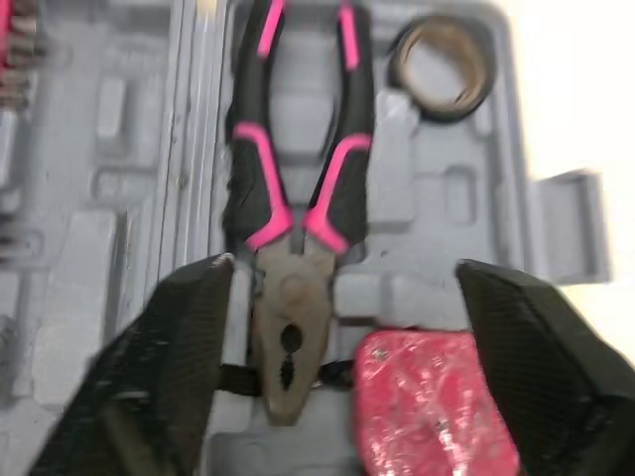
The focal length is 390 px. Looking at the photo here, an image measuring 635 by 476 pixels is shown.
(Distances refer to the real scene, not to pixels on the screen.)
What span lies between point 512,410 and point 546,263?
0.266 feet

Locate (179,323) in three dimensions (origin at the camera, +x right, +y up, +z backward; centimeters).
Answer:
(-2.4, -1.4, -6.6)

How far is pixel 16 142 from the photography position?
136mm

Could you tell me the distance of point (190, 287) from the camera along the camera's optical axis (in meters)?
0.07

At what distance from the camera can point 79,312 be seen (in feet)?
0.41

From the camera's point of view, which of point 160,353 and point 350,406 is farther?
point 350,406

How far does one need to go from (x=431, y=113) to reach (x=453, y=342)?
8.9cm

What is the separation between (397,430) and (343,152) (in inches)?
3.82

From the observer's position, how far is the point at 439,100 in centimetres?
15.9

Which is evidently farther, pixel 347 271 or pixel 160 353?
pixel 347 271

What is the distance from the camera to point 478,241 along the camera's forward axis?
0.15 metres

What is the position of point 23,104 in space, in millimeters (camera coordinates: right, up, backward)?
(-109, 51, -140)

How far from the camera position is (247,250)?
13.9cm

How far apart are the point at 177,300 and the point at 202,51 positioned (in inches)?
4.31

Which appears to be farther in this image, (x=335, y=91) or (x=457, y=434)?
(x=335, y=91)

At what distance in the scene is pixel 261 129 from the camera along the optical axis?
14.1 centimetres

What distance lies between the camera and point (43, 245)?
0.14 meters

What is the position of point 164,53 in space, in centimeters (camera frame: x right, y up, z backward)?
(-6.4, 7.8, -15.7)

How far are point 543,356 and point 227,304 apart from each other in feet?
0.23

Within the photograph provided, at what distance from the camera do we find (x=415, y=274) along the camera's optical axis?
0.15 m

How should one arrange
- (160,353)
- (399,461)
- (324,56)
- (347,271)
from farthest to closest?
1. (324,56)
2. (347,271)
3. (399,461)
4. (160,353)

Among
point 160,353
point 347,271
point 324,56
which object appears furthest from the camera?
point 324,56

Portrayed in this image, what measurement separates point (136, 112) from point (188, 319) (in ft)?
0.37
